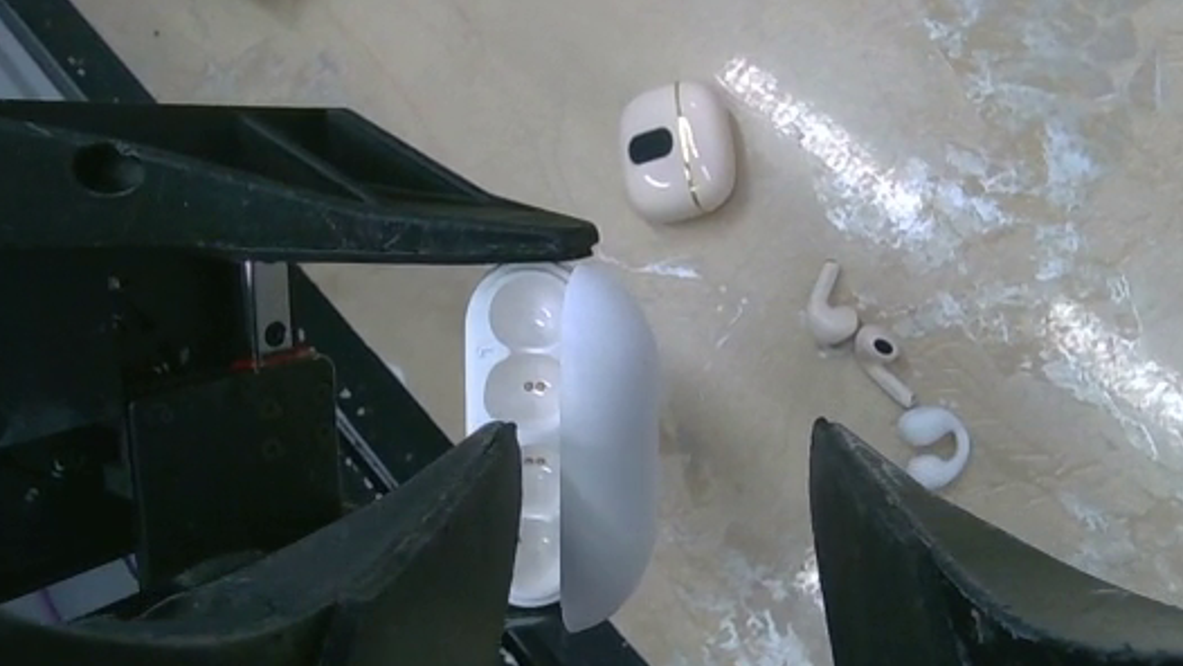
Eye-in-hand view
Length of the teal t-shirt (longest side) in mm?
Not visible
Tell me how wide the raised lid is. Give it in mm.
18
